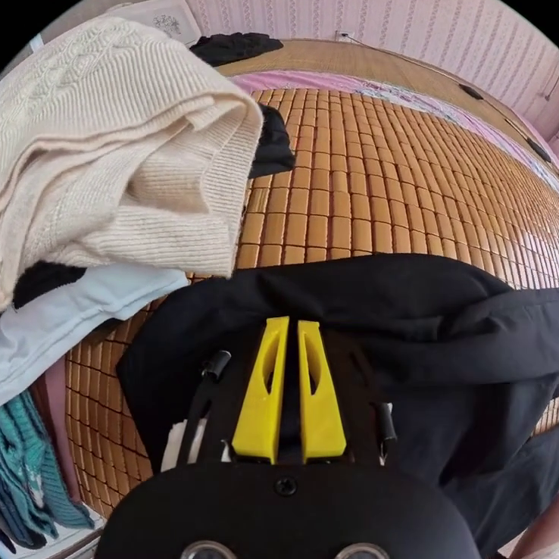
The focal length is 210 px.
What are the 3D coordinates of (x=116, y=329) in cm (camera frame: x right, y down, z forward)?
(-22.1, 5.7, 23.5)

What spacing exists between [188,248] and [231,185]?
0.05 metres

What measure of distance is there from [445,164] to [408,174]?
12.9cm

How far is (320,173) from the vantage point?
0.981ft

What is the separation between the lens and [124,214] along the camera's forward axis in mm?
98

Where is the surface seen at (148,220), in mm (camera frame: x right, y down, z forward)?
(-74, -36, 109)

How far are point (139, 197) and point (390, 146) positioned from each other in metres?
0.41

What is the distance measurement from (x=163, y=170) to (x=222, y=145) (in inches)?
1.61

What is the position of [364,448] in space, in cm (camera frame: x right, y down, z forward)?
(2.6, 5.2, 4.9)

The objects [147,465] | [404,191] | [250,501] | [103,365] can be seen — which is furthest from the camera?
[404,191]

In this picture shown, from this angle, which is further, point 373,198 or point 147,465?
point 373,198

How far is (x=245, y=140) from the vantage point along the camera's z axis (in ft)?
0.44

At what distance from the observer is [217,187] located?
5.18 inches

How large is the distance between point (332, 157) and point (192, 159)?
27.0 centimetres

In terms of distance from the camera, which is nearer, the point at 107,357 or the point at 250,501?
the point at 250,501

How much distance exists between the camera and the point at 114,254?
101 millimetres

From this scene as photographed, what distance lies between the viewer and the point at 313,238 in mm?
256

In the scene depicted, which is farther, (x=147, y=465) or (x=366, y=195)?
(x=366, y=195)

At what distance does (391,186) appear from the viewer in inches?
11.18

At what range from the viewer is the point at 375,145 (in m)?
0.33

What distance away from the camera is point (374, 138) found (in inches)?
13.41

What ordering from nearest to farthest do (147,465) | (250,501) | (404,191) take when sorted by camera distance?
(250,501), (147,465), (404,191)

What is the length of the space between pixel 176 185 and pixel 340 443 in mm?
146
